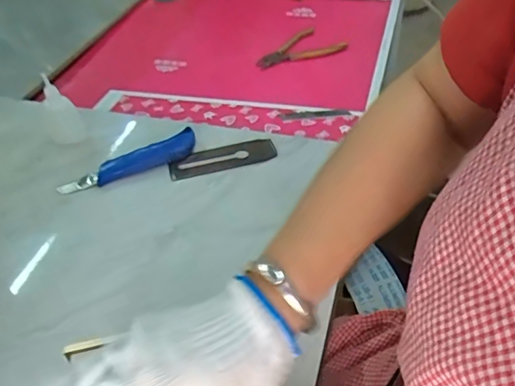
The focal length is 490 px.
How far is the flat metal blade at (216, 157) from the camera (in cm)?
61.0
